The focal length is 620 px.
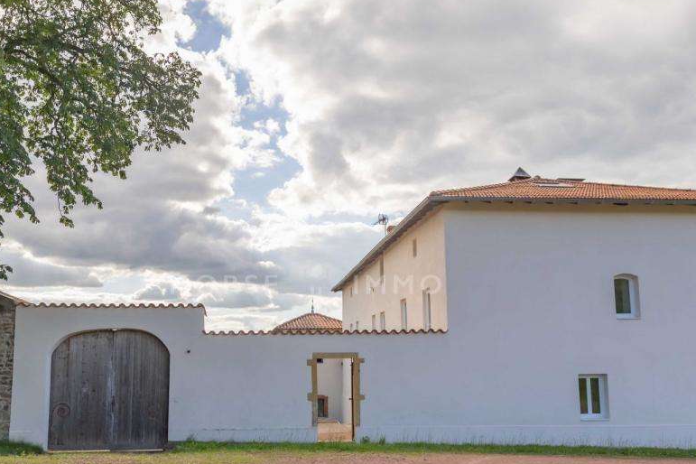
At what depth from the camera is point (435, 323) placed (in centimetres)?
1520

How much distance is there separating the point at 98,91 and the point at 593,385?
41.7 feet

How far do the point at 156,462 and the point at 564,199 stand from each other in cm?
1082

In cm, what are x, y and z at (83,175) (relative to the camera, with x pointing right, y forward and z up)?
(-496, 1132, 105)

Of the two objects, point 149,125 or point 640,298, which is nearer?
point 149,125

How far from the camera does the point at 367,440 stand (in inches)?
508

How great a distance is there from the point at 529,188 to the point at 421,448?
25.1ft

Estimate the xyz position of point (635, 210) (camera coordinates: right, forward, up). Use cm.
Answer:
(705, 1580, 48)

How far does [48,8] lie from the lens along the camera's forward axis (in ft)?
38.5

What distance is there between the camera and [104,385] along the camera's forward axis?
40.0 feet

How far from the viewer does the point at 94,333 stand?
12346 mm

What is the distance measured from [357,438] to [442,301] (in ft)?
12.4

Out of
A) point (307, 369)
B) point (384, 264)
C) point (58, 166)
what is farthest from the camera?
point (384, 264)

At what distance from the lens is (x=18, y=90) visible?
1083cm

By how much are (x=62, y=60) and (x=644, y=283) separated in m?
13.9

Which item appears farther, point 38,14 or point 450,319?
point 450,319

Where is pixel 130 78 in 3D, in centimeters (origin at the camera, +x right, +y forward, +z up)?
(-410, 1156, 286)

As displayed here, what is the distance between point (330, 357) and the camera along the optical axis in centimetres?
1311

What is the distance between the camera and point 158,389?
12384 millimetres

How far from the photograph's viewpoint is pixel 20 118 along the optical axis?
11.1m

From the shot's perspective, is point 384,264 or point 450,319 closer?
point 450,319

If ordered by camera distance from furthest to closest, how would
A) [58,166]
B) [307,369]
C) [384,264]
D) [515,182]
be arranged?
[384,264]
[515,182]
[307,369]
[58,166]

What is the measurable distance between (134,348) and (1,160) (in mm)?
4648
